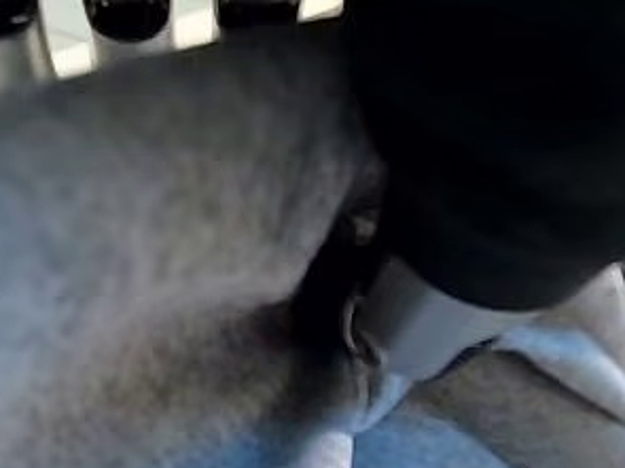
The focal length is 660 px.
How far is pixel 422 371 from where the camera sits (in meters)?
0.104

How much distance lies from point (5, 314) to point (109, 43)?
0.065 meters

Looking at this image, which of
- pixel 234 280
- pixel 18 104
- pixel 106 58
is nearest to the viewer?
pixel 18 104

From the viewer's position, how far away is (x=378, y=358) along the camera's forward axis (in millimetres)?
104

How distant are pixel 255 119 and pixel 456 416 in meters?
0.085

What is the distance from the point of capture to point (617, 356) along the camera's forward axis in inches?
5.61

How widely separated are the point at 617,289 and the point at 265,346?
8.4 cm

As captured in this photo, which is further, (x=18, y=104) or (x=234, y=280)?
(x=234, y=280)

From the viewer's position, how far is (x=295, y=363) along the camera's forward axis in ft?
0.343

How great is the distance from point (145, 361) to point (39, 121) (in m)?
0.034

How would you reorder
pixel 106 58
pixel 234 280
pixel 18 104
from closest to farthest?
pixel 18 104 < pixel 234 280 < pixel 106 58

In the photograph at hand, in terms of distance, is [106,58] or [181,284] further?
[106,58]

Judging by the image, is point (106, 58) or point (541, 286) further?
point (106, 58)

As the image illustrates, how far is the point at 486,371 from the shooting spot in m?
0.141

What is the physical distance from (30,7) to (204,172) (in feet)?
0.171

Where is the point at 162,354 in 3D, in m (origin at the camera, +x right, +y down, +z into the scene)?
(-0.021, 0.017, 0.088)

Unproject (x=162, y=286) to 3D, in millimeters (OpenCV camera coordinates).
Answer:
(-19, 7, 81)

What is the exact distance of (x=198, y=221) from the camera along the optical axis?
8.0 centimetres

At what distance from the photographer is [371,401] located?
4.30 inches

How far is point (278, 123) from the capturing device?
0.280ft

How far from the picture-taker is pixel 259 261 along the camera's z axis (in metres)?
0.088

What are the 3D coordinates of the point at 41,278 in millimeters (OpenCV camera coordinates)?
(-30, 5, 70)

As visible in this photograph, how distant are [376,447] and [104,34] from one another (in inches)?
3.61
